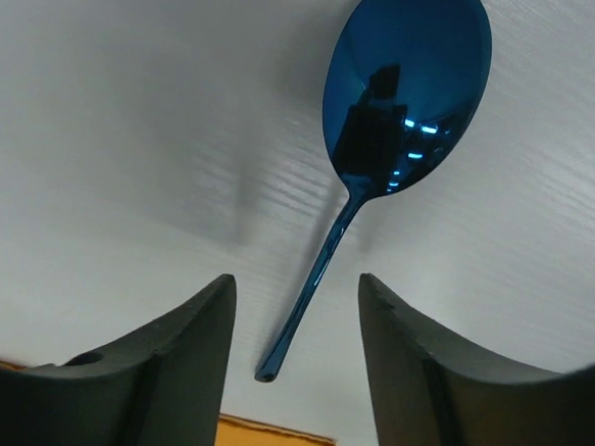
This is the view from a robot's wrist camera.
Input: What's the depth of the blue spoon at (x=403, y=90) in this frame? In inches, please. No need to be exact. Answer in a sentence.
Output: From the lens, the blue spoon at (x=403, y=90) is about 4 inches away.
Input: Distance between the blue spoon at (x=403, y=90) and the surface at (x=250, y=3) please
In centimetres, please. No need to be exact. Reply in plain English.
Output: Straight-line distance, the blue spoon at (x=403, y=90) to the surface at (x=250, y=3): 4 centimetres.
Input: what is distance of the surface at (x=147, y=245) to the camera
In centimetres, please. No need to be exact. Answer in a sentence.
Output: The camera sees the surface at (x=147, y=245) at a depth of 16 centimetres.
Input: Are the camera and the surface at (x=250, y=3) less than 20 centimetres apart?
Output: Yep.
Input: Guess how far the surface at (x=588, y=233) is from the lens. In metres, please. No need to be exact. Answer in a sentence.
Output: The surface at (x=588, y=233) has a depth from the camera of 0.14 metres.
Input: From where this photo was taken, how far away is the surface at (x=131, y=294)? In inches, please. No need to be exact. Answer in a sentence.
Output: The surface at (x=131, y=294) is at a depth of 7 inches.
